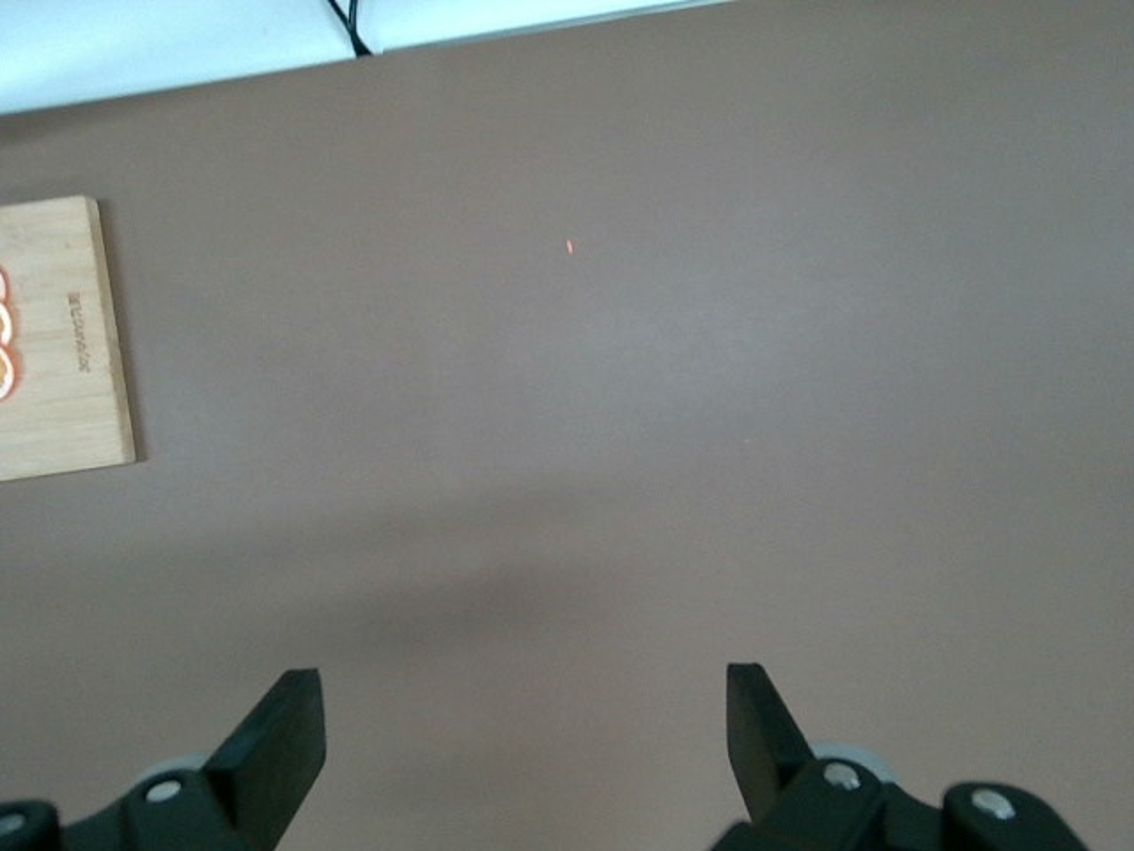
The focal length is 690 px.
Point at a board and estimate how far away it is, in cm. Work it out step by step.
Location: (64, 408)
Endpoints: (32, 202), (68, 471)
Size in the image = √((68 − 32)² + (471 − 202)²) = 271 px
Physical size ≈ 23.6 cm
Depth = focal length × physical size ÷ size in the image = 690 × 23.6 ÷ 271 = 60.1 cm
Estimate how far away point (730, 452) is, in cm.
60.0
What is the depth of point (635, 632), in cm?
60.7
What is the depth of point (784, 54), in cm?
58.8
